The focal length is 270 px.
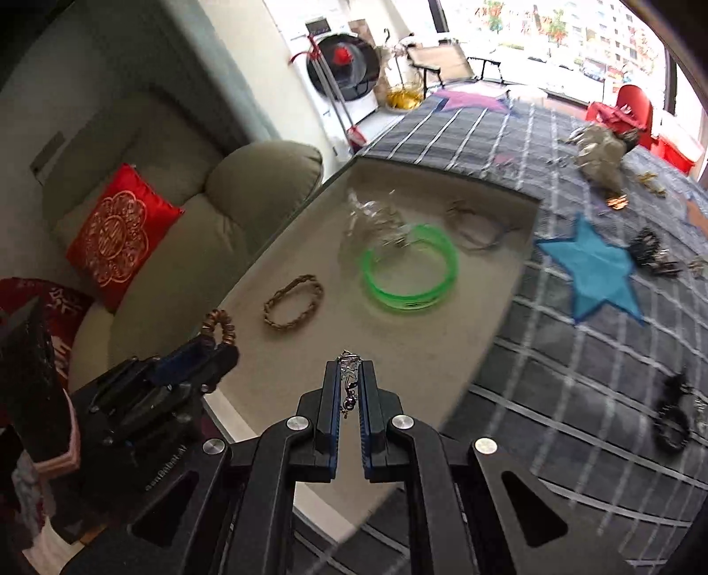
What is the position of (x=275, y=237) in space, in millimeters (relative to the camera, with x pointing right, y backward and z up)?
(-70, -257, 64)

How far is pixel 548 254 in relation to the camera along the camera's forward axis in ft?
0.61

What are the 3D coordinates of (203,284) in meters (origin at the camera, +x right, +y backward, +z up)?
(-0.290, -0.499, 0.037)

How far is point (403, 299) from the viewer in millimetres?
194

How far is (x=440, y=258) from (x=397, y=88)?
209.0cm

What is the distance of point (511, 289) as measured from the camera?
0.587 feet

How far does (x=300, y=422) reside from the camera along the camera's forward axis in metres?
0.07

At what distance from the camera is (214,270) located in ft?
1.64

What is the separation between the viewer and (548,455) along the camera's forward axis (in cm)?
11.8

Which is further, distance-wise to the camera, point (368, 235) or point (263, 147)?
point (263, 147)

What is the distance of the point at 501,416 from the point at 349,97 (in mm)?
1930

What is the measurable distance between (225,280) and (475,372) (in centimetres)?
49.0

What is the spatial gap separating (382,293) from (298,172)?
1.392ft

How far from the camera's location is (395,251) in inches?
9.17

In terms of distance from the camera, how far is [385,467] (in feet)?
0.20

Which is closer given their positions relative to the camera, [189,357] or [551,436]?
[551,436]

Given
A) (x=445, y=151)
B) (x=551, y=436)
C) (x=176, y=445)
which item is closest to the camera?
(x=176, y=445)

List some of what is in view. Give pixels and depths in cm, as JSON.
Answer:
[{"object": "small silver pendant", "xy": [348, 381], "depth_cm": 12.4}]
